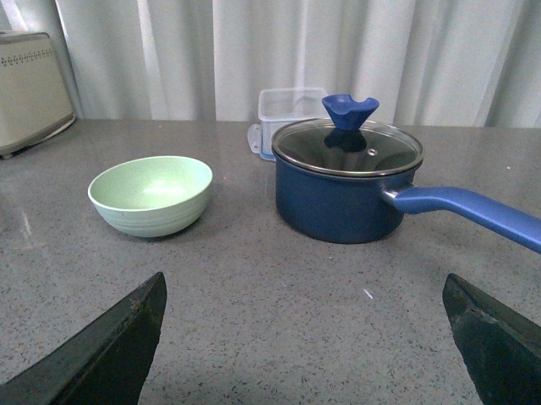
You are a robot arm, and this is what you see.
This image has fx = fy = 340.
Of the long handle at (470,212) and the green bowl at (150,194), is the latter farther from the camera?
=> Yes.
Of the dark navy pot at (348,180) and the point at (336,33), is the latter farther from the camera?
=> Yes.
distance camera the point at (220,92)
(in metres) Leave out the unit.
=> 0.727
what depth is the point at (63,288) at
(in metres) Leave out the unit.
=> 0.311
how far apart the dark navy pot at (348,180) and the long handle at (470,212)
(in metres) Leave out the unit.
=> 0.105
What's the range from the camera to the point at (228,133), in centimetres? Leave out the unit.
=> 68.0
